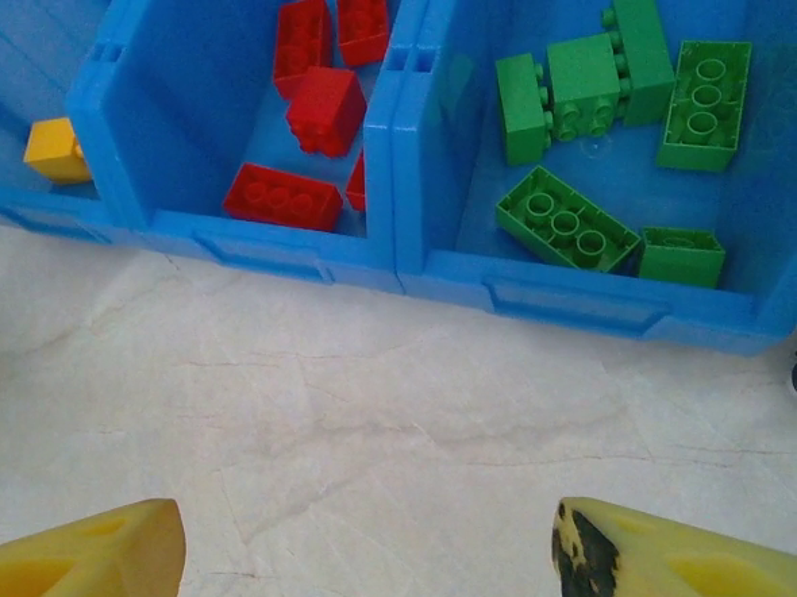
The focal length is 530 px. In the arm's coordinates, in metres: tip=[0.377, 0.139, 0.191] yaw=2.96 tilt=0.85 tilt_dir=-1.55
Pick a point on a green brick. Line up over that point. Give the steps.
Green brick: at (678, 255)
Going straight down, the gripper lands at: (448, 527)
Error right in the picture: about 0.112 m
Error up in the picture: about 0.110 m
Picture right, in the arm's axes = (cos(yaw), sin(yaw)) = (cos(2.96), sin(2.96)) = (-0.984, 0.181)
Picture up, in the arm's axes = (-sin(yaw), cos(yaw)) = (-0.181, -0.984)
Move = error right * picture right + error up * picture up = 0.112 * (-0.984, 0.181) + 0.110 * (-0.181, -0.984) = (-0.130, -0.088) m
New position = tip + move = (0.377, 0.139) + (-0.130, -0.088) = (0.247, 0.051) m
Distance to move = sqrt((-0.130)^2 + (-0.088)^2) = 0.157 m
Lined up to begin with (within 0.02 m)? 0.157 >= 0.02, so no
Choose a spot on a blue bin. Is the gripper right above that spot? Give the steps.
Blue bin: at (455, 257)
Going straight down, the gripper lands at: (448, 527)
Error right in the picture: about 0.016 m
Error up in the picture: about 0.112 m
Picture right, in the arm's axes = (cos(yaw), sin(yaw)) = (cos(2.96), sin(2.96)) = (-0.984, 0.181)
Picture up, in the arm's axes = (-sin(yaw), cos(yaw)) = (-0.181, -0.984)
Move = error right * picture right + error up * picture up = 0.016 * (-0.984, 0.181) + 0.112 * (-0.181, -0.984) = (-0.036, -0.107) m
New position = tip + move = (0.377, 0.139) + (-0.036, -0.107) = (0.341, 0.032) m
Distance to move = sqrt((-0.036)^2 + (-0.107)^2) = 0.113 m
Lined up (within 0.02 m)? 0.113 >= 0.02, so no
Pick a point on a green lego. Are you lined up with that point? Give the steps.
Green lego: at (543, 212)
Going straight down, the gripper lands at: (448, 527)
Error right in the picture: about 0.061 m
Error up in the picture: about 0.154 m
Picture right, in the arm's axes = (cos(yaw), sin(yaw)) = (cos(2.96), sin(2.96)) = (-0.984, 0.181)
Picture up, in the arm's axes = (-sin(yaw), cos(yaw)) = (-0.181, -0.984)
Move = error right * picture right + error up * picture up = 0.061 * (-0.984, 0.181) + 0.154 * (-0.181, -0.984) = (-0.088, -0.140) m
New position = tip + move = (0.377, 0.139) + (-0.088, -0.140) = (0.289, -0.001) m
Distance to move = sqrt((-0.088)^2 + (-0.140)^2) = 0.165 m
Lined up (within 0.02 m)? 0.165 >= 0.02, so no
